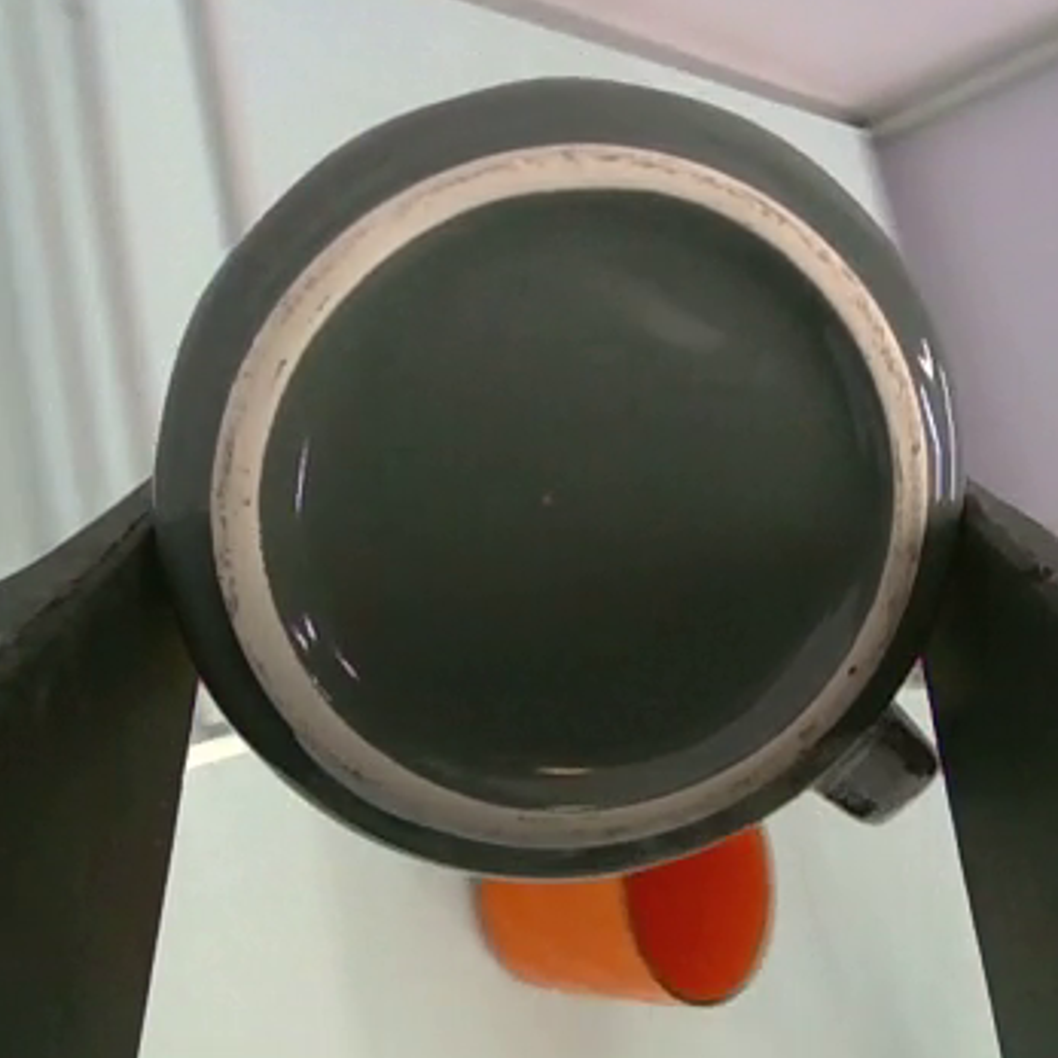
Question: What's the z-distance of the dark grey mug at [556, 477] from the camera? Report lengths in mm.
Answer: roughly 113 millimeters

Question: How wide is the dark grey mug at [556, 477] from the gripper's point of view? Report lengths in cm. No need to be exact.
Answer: roughly 8 centimeters

